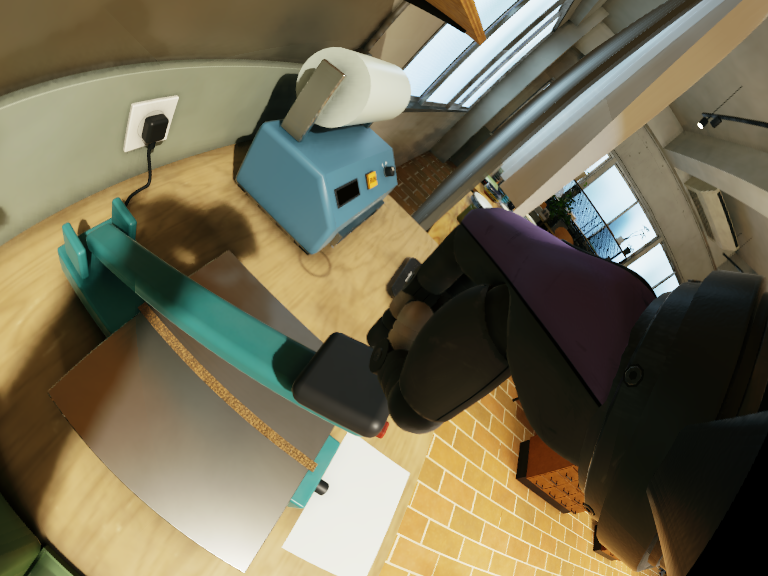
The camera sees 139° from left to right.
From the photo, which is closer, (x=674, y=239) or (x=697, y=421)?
(x=697, y=421)

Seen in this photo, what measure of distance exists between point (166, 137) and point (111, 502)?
514 millimetres

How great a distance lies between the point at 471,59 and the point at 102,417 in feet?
8.021

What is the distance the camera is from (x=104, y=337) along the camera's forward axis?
0.273 metres

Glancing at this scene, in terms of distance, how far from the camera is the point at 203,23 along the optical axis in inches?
11.33

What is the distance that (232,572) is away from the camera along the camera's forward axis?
0.726ft

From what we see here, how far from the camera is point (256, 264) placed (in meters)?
0.484

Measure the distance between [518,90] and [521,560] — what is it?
5.259 metres

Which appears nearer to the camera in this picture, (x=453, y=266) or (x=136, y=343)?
(x=453, y=266)

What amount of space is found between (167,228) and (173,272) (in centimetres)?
23.6

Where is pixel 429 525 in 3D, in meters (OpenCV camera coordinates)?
(0.231, 1.205, 1.284)

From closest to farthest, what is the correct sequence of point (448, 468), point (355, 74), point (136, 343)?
point (136, 343)
point (355, 74)
point (448, 468)

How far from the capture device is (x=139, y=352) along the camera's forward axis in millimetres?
257

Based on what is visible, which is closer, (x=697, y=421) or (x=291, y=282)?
(x=697, y=421)

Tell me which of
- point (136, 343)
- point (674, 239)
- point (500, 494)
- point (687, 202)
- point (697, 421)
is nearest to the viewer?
point (697, 421)

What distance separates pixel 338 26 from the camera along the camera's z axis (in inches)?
21.07

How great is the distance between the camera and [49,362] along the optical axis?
8.15 inches

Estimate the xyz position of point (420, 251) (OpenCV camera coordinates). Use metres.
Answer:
(0.097, -0.097, 0.839)

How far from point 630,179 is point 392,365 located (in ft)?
19.561

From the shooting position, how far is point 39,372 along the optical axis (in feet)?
0.632

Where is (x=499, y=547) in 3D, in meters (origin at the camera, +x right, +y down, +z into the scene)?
(0.722, 1.622, 1.421)

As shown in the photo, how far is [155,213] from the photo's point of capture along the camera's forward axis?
1.308 feet

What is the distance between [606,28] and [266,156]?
5.666 m
